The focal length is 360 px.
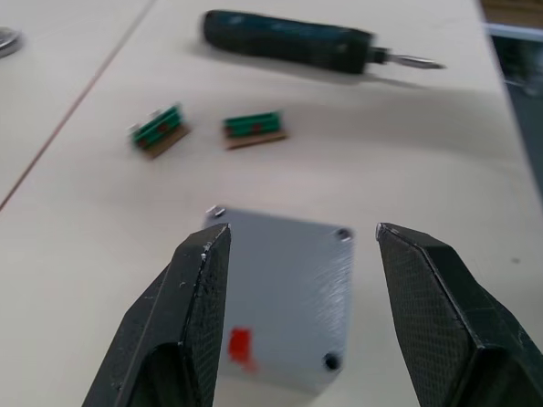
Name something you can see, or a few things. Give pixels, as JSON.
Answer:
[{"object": "lid", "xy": [283, 289]}]

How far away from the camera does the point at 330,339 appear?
152 millimetres

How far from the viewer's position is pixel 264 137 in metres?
0.29

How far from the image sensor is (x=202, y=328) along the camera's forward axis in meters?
0.07

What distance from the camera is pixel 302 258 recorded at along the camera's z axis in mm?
172

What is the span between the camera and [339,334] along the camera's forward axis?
15.3 centimetres

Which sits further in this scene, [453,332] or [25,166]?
[25,166]

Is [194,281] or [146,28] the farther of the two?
[146,28]

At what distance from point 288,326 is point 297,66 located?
27.4cm

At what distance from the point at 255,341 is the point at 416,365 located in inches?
3.47

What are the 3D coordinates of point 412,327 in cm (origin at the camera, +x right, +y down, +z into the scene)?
(3.0, 2.6, 7.6)

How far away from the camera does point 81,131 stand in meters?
0.30

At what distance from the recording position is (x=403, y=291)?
82 millimetres

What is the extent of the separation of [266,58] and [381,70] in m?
0.11

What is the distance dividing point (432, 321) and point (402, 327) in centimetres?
1.7

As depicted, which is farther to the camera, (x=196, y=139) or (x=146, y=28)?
(x=146, y=28)

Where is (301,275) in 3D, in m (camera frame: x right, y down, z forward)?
(0.014, 0.033, 0.168)

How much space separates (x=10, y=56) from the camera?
36.9 cm
